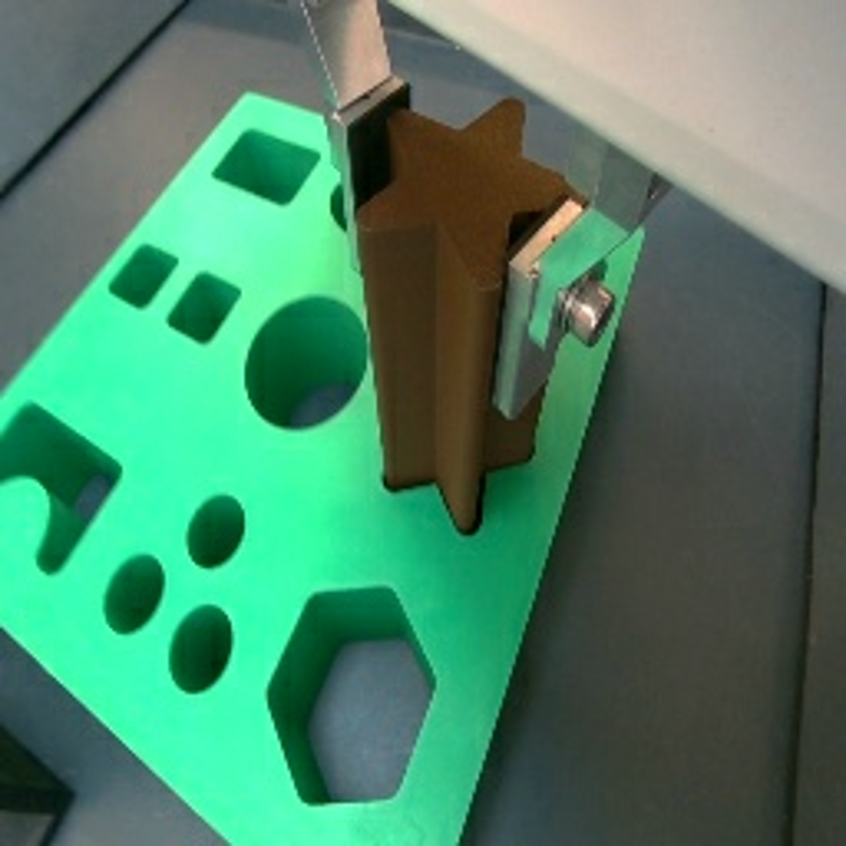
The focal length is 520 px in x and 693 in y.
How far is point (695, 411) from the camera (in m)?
0.248
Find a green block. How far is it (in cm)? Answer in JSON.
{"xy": [193, 560], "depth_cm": 18.6}
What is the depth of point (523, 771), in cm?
19.2
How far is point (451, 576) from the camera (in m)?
0.174
